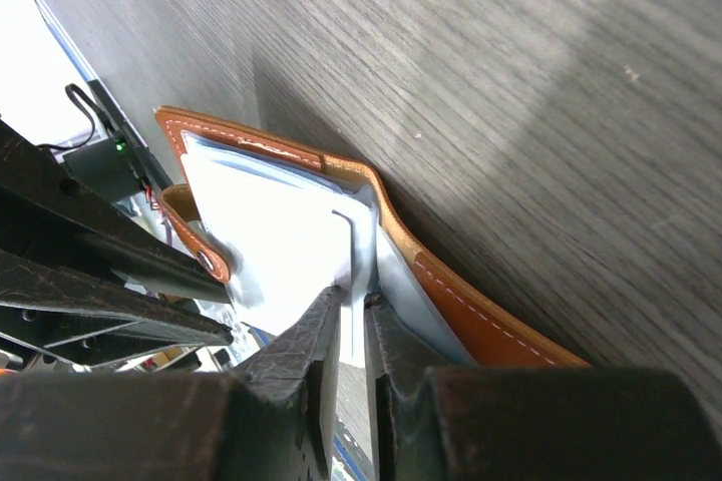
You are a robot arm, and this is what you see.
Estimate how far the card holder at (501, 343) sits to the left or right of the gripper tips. right: 0.034 metres
